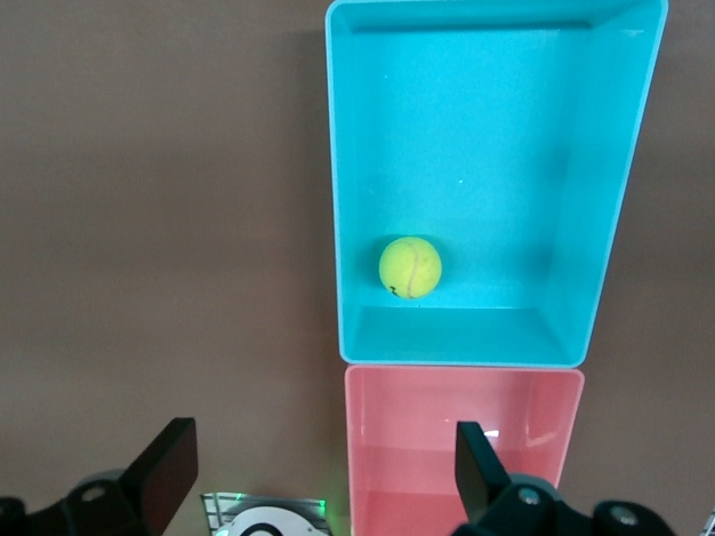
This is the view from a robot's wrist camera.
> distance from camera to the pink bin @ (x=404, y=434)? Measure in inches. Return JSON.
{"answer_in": 24.0}
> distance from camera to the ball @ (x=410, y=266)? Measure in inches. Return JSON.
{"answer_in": 17.5}
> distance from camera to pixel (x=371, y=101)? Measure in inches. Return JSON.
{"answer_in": 17.1}
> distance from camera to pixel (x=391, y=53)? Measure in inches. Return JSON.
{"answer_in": 16.4}
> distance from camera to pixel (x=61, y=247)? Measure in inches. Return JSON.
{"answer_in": 20.6}
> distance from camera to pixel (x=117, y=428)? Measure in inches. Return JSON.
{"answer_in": 25.1}
